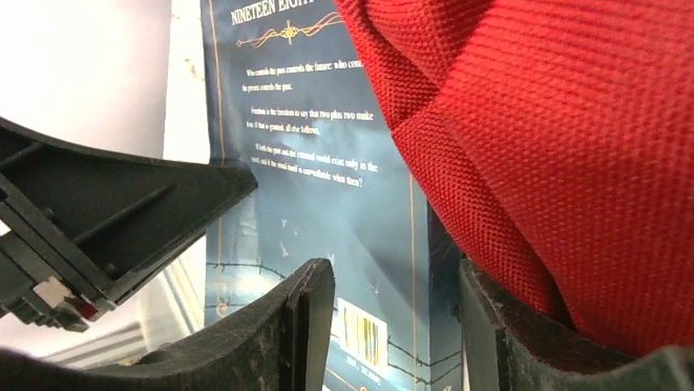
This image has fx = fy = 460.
For alignment with the book, what lateral step should the arm take, in cm?
The lateral move that lines the hand up with the book is 2.4 centimetres to the left.

